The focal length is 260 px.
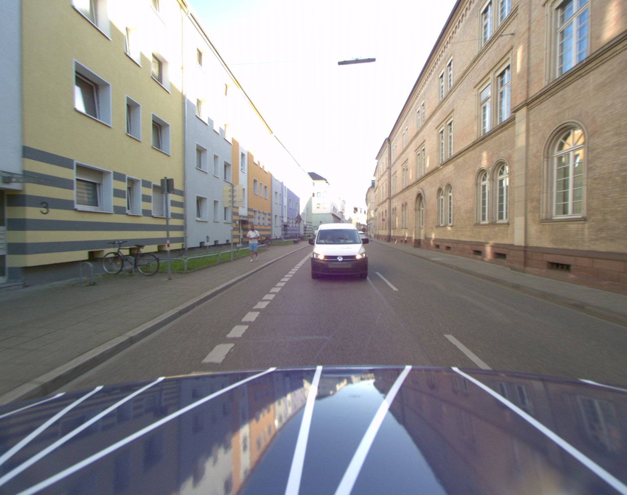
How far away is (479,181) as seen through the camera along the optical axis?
12.7 metres

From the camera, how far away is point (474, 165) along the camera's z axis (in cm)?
1306

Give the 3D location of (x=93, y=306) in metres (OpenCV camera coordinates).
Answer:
(-4.42, 1.17, 5.48)

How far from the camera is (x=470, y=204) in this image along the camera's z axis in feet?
44.4

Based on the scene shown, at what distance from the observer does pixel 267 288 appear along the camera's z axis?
768 centimetres

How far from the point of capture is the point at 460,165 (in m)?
14.5

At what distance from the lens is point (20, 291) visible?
6.31m

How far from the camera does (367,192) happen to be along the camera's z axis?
249ft

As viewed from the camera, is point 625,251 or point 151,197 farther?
point 151,197

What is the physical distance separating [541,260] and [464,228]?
6.30 metres

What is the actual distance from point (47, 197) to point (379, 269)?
10617 mm

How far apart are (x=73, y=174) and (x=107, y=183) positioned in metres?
1.02

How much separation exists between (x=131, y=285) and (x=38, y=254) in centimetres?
205

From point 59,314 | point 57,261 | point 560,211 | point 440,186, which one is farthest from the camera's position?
point 440,186

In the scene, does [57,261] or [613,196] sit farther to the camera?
[57,261]

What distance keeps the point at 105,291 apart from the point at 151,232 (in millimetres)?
4410

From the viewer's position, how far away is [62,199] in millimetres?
7026

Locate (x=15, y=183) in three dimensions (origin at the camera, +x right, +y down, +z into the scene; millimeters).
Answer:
(-6643, -1435, 5996)

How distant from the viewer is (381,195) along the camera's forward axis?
136 ft

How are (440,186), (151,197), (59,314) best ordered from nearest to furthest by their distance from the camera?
(59,314)
(151,197)
(440,186)

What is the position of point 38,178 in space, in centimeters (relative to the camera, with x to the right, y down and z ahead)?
(-659, -168, 644)

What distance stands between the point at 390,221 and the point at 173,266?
2990 cm
